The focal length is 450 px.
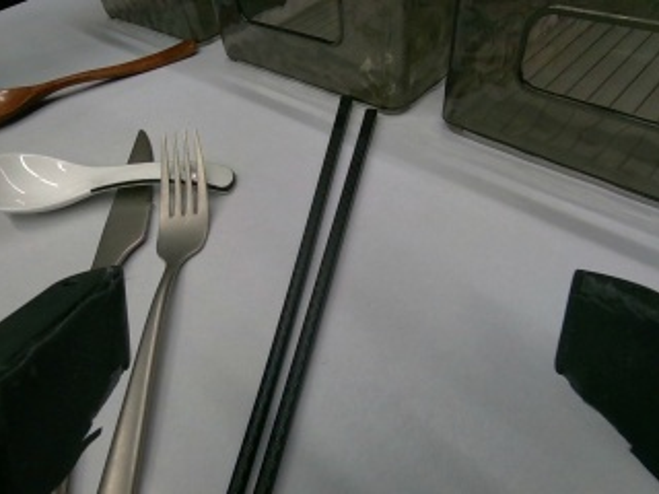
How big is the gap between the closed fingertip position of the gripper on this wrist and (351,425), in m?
0.052

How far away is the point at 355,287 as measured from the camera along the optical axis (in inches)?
6.60

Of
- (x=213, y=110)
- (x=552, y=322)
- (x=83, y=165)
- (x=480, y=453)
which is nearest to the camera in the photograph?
(x=480, y=453)

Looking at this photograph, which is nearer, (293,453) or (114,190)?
(293,453)

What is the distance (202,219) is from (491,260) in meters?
0.120

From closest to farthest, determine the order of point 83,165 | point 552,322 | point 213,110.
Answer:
point 552,322, point 83,165, point 213,110

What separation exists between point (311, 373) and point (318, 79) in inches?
6.94

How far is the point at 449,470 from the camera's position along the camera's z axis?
124mm

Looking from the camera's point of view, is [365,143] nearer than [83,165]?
Yes

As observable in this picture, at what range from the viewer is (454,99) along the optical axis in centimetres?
21.0

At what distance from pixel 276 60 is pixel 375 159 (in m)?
0.107

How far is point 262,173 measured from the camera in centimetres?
21.8

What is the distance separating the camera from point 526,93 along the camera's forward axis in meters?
0.185

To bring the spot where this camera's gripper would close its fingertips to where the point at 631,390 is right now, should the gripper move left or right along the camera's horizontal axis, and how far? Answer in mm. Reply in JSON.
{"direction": "right", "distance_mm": 49}

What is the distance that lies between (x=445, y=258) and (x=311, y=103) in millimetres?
130

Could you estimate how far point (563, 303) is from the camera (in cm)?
15.4

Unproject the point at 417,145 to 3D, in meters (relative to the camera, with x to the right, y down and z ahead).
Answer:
(0.042, -0.049, 0.219)

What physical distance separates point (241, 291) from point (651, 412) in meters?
0.129

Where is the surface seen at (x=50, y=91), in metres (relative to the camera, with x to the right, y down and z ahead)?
(-0.193, -0.108, 0.294)

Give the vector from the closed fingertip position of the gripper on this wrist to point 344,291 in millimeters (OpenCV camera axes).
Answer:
(5, 10, 54)

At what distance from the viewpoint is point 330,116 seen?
24.4 centimetres

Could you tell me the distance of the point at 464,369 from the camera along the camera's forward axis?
14.3 centimetres

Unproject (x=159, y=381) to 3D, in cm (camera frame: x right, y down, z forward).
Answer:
(-5.8, 4.6, 15.0)

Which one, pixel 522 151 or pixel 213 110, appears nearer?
pixel 522 151

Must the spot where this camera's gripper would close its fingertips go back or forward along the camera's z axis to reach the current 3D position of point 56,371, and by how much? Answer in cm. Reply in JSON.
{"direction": "back", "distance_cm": 5.1}

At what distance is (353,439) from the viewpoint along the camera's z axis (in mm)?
131

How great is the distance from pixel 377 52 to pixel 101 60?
0.238 meters
